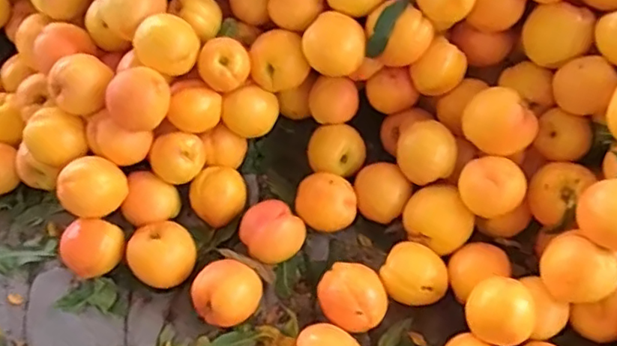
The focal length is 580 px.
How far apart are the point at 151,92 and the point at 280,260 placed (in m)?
0.214

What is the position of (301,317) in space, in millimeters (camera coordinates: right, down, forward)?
(-7, 149, 601)

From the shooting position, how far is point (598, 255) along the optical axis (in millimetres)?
518

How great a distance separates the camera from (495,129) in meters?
0.559

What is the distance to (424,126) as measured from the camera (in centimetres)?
59.4

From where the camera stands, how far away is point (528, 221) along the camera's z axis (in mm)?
598

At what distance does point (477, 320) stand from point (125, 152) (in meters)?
0.385

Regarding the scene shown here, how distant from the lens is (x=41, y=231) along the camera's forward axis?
658 mm

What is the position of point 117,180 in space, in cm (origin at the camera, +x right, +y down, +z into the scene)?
(-19.9, 0.7, 60.5)

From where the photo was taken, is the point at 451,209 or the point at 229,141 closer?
the point at 451,209

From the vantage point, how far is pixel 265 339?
0.579 meters

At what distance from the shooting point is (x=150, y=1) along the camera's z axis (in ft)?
1.989

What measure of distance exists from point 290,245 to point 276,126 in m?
0.155

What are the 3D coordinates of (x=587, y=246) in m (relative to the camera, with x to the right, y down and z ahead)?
(0.249, 0.066, 0.521)

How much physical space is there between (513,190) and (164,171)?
1.177 feet

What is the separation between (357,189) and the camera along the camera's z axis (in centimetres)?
63.0

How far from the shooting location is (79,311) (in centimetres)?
60.9

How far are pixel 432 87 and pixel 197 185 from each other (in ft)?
0.883

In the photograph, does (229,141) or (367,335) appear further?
(229,141)

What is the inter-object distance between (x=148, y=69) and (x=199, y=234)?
0.638 ft
